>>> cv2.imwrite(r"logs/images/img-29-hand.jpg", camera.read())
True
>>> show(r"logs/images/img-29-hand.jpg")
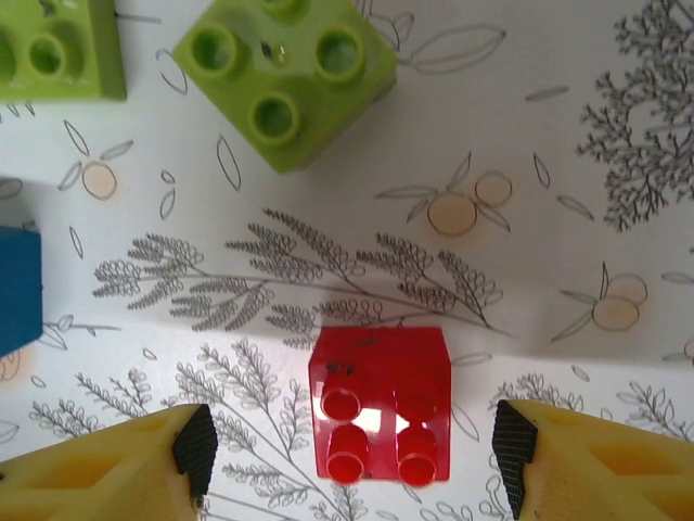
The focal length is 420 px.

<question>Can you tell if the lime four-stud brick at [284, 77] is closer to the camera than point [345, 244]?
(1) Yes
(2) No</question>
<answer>1</answer>
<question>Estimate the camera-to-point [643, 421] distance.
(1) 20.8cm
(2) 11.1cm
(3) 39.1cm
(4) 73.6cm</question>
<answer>2</answer>
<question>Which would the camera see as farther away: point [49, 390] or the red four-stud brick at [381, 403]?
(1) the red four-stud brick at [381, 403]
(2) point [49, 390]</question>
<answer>2</answer>
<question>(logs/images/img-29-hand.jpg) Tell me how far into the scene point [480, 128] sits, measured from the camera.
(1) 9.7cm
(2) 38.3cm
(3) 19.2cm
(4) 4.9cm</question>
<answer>1</answer>
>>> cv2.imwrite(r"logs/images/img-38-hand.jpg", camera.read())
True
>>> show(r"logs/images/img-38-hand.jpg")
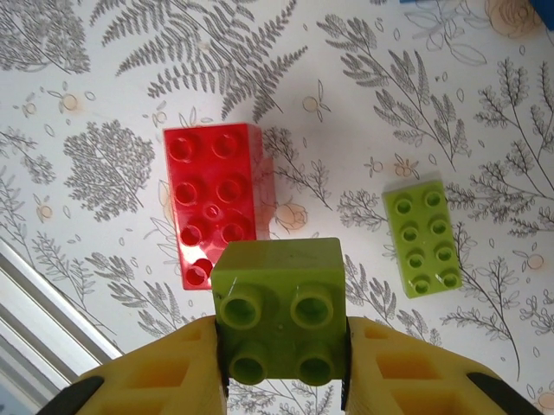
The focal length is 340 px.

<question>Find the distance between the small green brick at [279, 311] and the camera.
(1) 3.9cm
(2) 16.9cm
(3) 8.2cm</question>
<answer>3</answer>
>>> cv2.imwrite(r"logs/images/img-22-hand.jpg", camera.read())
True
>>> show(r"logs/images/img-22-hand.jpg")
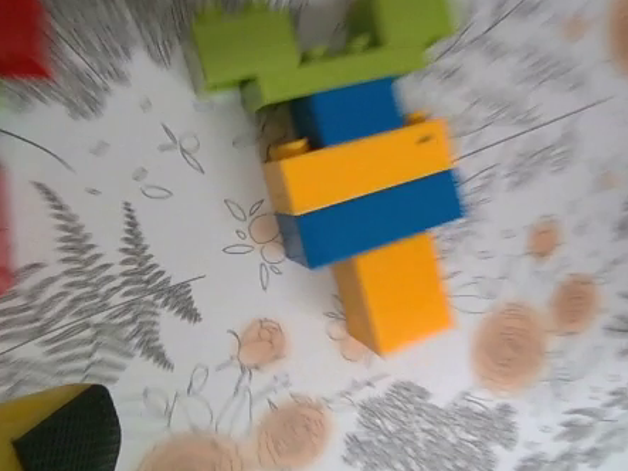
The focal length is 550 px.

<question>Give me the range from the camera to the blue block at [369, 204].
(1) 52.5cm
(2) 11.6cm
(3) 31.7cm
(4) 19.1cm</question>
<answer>4</answer>
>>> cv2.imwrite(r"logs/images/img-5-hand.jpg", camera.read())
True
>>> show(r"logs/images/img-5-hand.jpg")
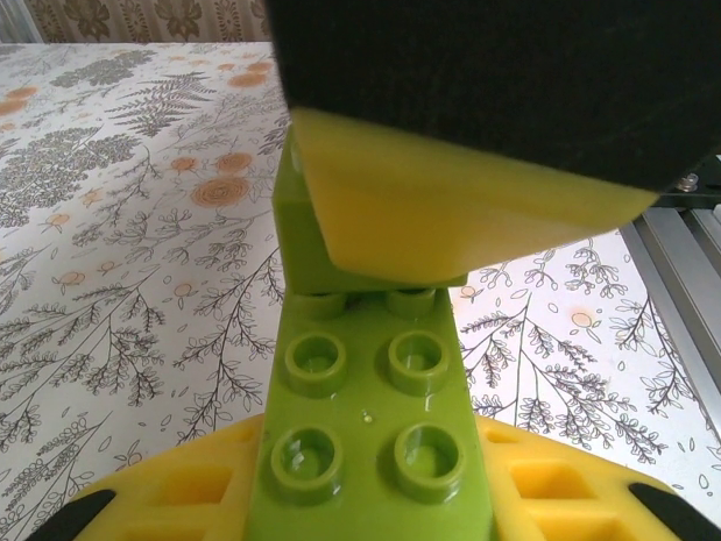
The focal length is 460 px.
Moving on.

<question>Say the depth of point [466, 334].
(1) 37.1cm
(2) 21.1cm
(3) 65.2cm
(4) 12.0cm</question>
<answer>2</answer>
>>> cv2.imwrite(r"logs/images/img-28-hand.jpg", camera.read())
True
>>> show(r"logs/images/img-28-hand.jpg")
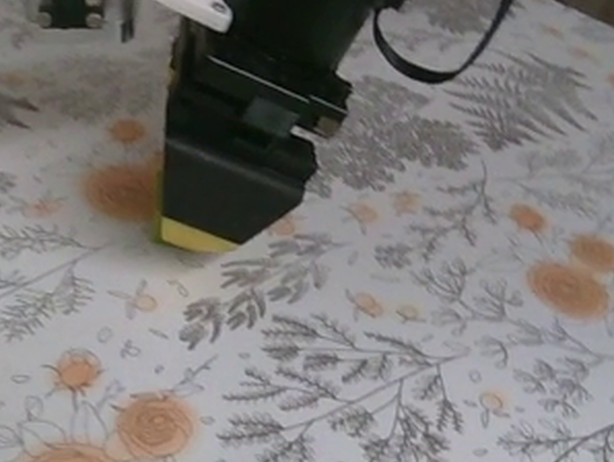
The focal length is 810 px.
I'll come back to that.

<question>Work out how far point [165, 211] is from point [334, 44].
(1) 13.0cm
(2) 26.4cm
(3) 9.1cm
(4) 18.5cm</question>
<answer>3</answer>
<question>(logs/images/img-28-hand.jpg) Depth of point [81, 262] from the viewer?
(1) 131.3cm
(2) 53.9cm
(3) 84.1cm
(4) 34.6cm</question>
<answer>4</answer>
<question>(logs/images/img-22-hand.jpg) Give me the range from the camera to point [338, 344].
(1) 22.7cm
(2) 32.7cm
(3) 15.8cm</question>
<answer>1</answer>
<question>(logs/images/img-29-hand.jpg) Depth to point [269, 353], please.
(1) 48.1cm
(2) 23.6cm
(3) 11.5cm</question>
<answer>3</answer>
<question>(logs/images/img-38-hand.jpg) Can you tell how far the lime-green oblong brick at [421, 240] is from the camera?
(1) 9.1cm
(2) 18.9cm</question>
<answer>2</answer>
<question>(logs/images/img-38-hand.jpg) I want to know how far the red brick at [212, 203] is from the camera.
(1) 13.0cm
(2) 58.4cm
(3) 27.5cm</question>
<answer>1</answer>
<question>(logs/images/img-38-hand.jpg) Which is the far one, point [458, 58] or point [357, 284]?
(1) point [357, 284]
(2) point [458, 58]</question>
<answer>1</answer>
